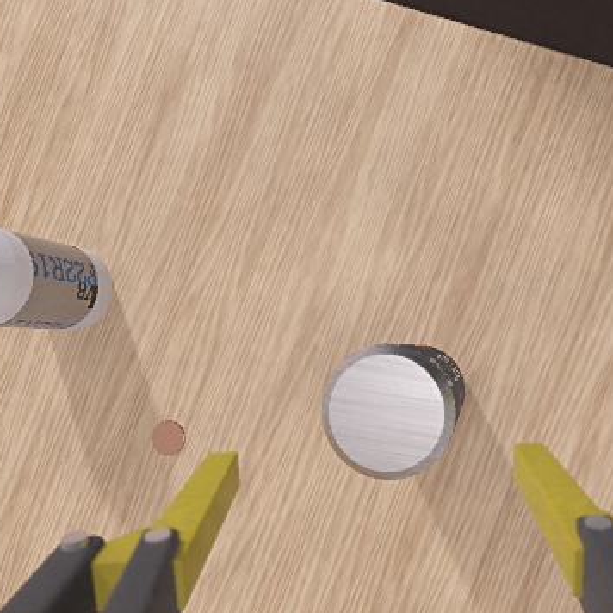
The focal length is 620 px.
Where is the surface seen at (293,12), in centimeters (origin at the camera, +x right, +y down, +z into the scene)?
(-0.7, -18.8, 40.2)

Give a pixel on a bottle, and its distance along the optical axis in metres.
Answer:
[2, 278], 0.340 metres

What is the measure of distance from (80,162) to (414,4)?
74.7 cm

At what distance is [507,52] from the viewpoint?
36.2cm

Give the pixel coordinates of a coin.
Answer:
(167,438)

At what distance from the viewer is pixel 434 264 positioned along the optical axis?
0.366 meters

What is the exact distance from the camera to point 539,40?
92.7 cm

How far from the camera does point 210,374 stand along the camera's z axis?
40.2cm

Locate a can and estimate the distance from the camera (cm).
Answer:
(393, 408), 23.5 cm

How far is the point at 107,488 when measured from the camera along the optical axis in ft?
1.368

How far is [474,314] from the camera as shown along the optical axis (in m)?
0.358

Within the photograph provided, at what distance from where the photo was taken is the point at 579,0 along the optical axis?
2.589 ft

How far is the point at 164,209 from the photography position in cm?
41.9

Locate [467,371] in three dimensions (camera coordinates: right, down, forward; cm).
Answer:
(9.5, 3.8, 35.7)
